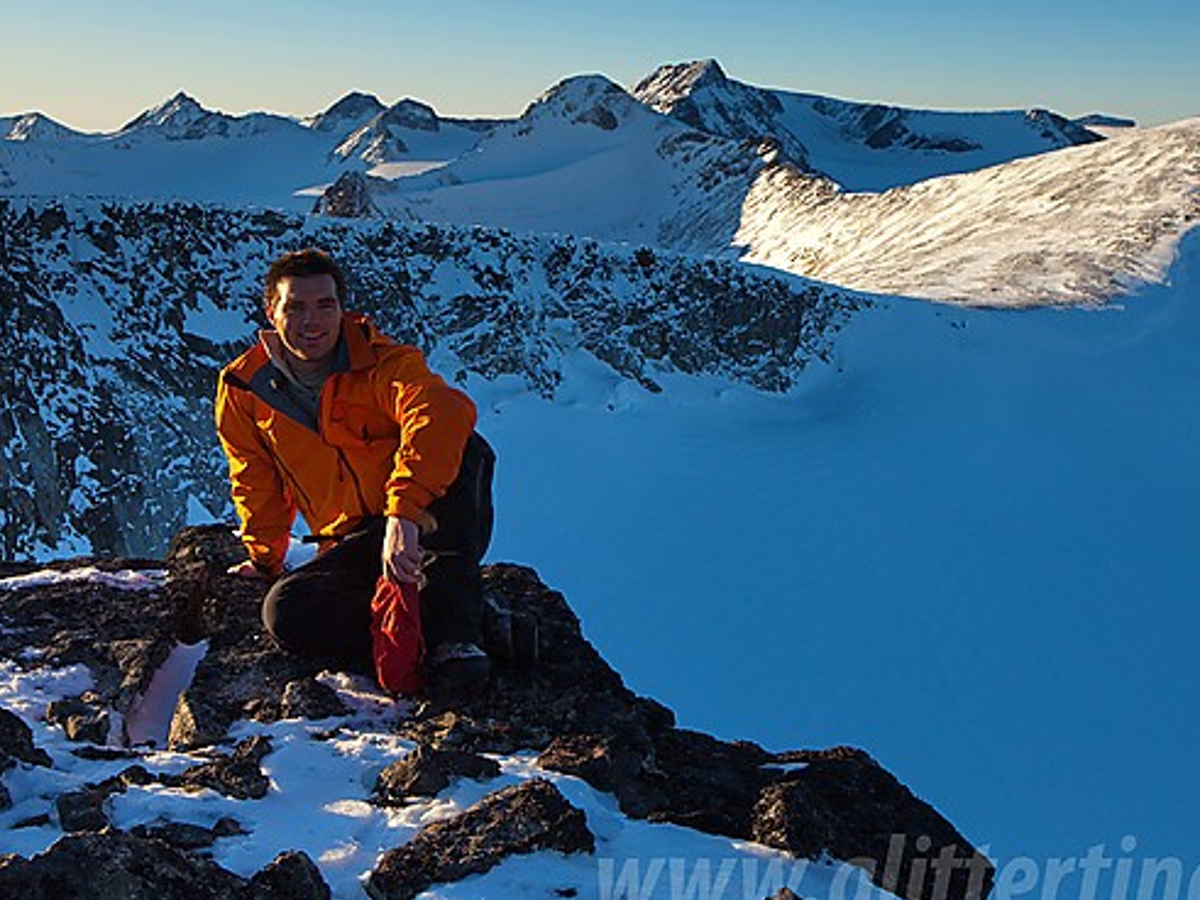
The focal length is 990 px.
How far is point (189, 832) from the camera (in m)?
3.010
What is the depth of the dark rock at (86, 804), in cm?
298.0
